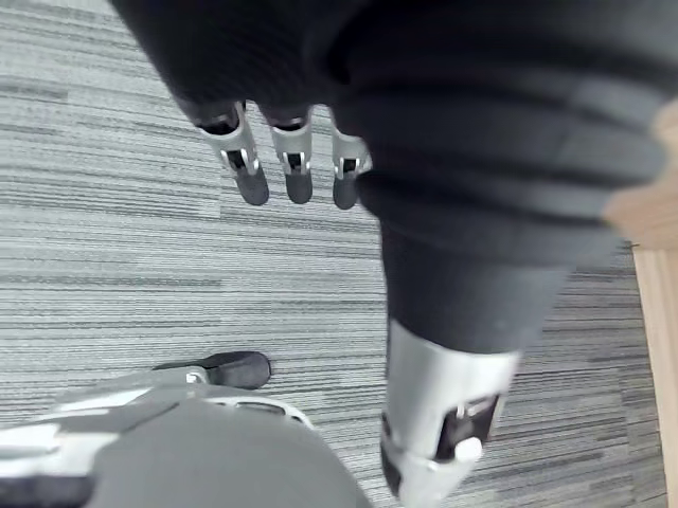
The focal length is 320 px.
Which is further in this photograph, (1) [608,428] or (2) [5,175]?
(1) [608,428]

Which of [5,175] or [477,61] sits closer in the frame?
[477,61]

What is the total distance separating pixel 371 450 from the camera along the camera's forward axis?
59.6 cm

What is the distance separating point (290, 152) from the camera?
0.15 m

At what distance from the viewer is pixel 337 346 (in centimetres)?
60.7

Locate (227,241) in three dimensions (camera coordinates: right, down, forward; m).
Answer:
(-0.216, -0.036, 0.578)

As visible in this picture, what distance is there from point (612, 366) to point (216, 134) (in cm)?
102.6

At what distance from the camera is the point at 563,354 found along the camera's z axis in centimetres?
75.6

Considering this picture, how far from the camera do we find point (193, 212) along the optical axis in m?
0.57

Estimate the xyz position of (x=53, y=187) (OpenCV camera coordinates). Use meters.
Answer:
(-0.470, -0.118, 0.513)

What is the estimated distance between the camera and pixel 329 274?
0.62 metres

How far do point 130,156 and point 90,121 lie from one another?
0.278 feet

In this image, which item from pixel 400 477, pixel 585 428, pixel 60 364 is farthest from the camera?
pixel 585 428

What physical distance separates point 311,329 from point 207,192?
0.32m

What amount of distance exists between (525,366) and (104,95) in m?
0.99

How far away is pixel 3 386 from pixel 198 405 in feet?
1.77

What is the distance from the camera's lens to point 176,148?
57.9 centimetres

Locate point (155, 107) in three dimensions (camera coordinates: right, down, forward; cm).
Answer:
(-34.6, -27.9, 58.0)

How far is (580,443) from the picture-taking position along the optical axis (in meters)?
0.73

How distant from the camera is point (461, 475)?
87mm

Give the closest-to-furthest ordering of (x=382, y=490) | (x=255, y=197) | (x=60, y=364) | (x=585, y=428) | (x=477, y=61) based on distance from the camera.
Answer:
(x=477, y=61) → (x=255, y=197) → (x=60, y=364) → (x=382, y=490) → (x=585, y=428)

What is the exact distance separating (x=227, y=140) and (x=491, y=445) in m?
0.77

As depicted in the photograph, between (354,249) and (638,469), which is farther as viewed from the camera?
(638,469)
